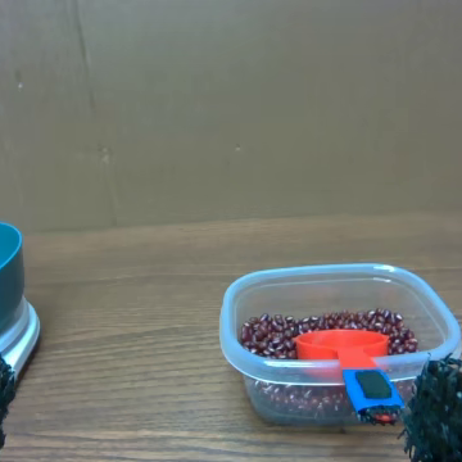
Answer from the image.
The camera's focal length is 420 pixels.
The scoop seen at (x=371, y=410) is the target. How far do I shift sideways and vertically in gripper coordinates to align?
right 6.9 centimetres; down 8.0 centimetres
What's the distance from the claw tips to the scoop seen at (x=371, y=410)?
12.4 centimetres
